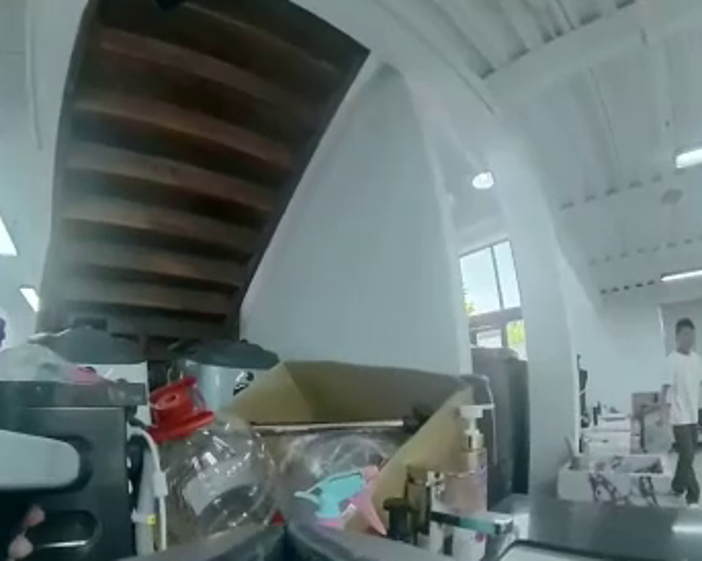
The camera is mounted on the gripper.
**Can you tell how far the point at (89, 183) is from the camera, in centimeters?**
127.1cm from the camera.

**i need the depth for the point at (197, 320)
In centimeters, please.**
Somewhere near 205.9cm.

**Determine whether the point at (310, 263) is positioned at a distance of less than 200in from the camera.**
yes

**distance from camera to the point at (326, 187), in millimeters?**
Depth: 1716mm.

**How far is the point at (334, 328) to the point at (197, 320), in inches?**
About 46.7in, straight-line.

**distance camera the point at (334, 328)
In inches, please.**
The point at (334, 328) sits about 57.9in away.

